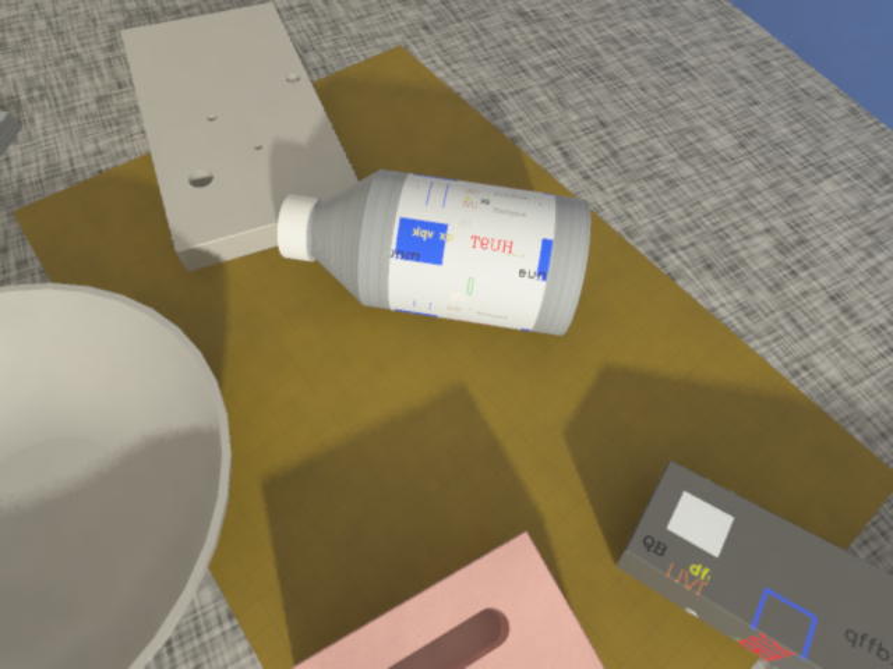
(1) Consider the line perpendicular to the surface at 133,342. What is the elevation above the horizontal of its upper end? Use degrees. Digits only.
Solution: 35
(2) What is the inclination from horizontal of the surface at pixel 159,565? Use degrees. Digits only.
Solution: 31
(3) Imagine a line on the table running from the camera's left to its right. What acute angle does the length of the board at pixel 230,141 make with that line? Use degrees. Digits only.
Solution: 66
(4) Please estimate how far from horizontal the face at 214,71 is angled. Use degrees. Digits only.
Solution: 0
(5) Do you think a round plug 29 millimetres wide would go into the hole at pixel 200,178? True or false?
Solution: False.
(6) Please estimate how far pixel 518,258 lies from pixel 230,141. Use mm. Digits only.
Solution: 189
